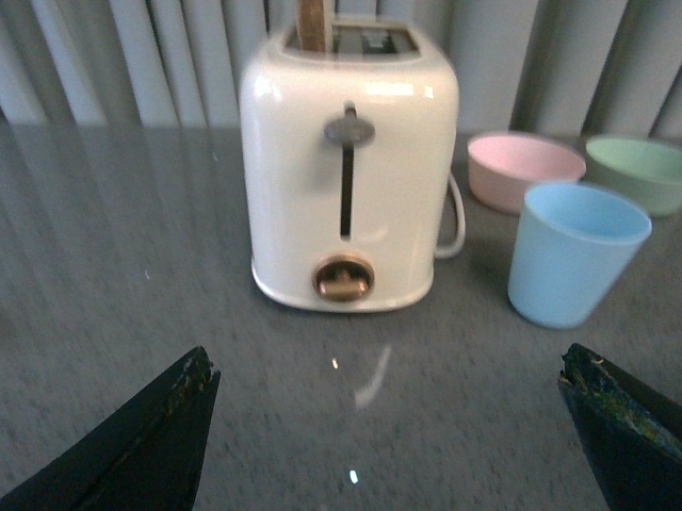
What's the horizontal offset of the pale pink round bowl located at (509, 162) from the tool tip in this view (centimeters)? Positive means right. 18.6
What's the horizontal offset of the toaster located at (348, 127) from the tool tip in this view (centimeters)? Positive means right. -0.5
What's the horizontal offset of the blue cup from the tool tip in this view (centimeters)? Positive means right. 12.4
Measure how far the toaster sits above or below the gripper's centerline in the wrist view. (Unit: centimeters) Use signs: + is up. 2.7
What is the depth gap between the gripper fingertips and the toaster, along the approach direction only (centimeters)? 11.5
How far ahead of your fingertips is the pale pink round bowl, counting only the way the gripper faces (centimeters)? 40.1
